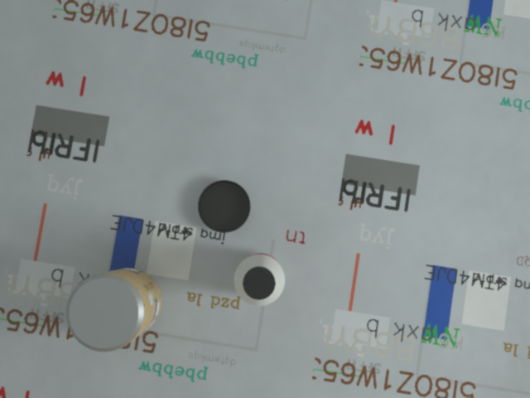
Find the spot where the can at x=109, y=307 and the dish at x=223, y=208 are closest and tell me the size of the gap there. 8 centimeters
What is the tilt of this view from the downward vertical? 4°
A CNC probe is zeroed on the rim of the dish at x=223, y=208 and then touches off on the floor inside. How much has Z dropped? 1 centimeter
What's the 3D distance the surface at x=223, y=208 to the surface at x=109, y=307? 18 centimeters
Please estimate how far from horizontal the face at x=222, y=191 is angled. 0°
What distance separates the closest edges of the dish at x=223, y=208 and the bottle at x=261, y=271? 3 centimeters
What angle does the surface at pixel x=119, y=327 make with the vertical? 90°
